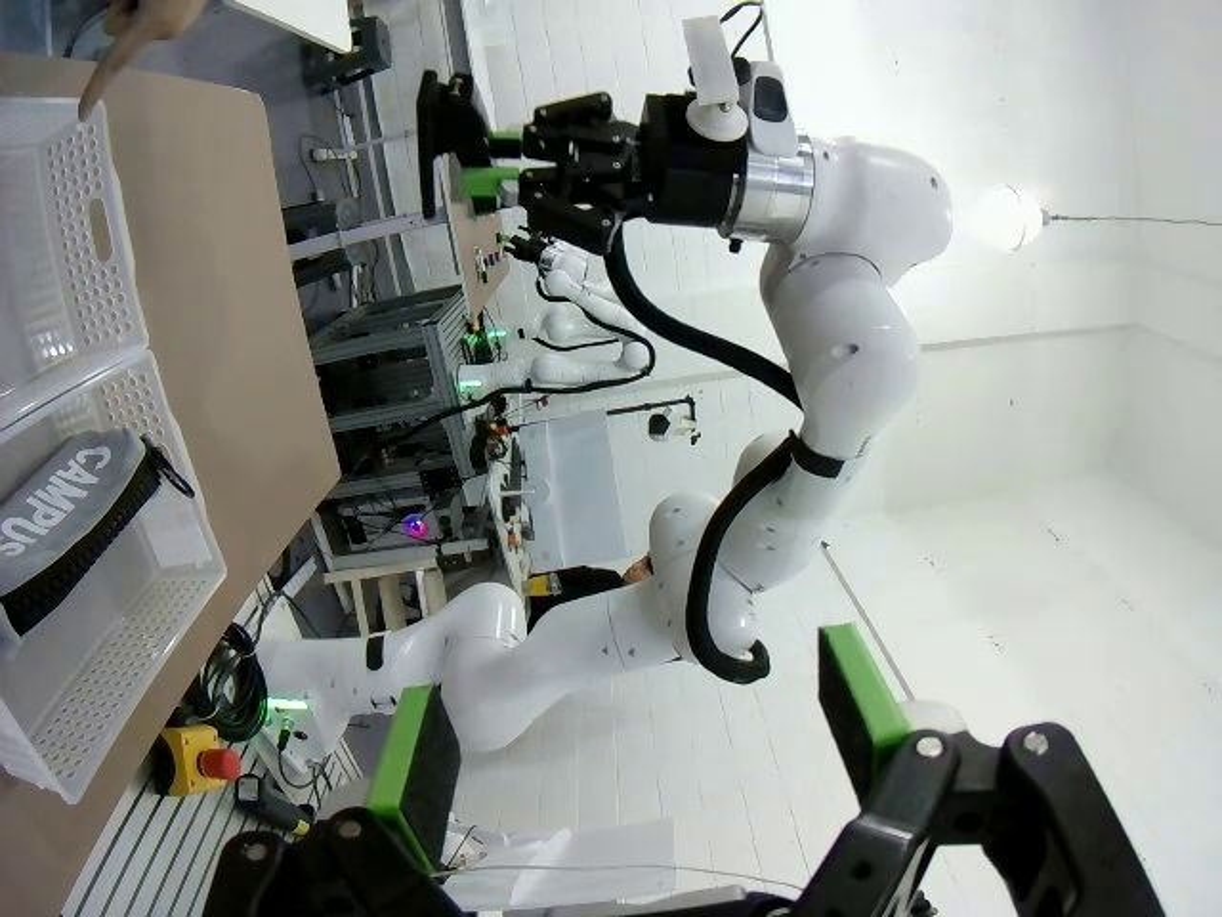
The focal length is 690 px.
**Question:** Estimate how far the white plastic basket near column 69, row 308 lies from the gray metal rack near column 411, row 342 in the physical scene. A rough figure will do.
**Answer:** around 200 centimetres

